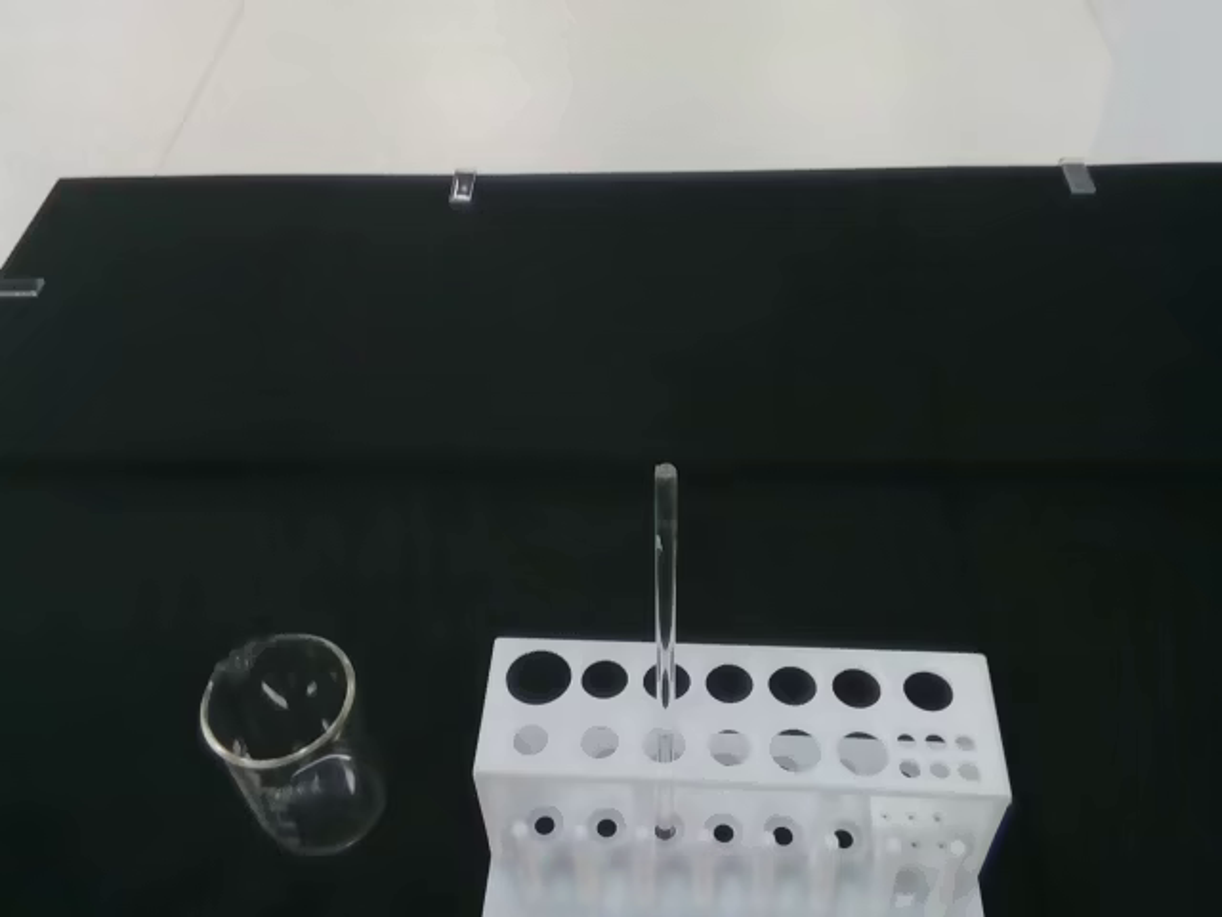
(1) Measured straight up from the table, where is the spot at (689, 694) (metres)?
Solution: 0.09 m
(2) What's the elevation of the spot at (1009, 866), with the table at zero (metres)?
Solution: 0.00 m
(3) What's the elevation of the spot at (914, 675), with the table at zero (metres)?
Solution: 0.09 m
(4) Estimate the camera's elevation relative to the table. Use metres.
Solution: 0.54 m
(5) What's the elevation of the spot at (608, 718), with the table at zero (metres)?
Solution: 0.09 m
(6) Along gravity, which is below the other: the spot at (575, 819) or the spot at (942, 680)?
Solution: The spot at (575, 819)
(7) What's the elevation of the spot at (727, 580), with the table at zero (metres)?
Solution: 0.00 m
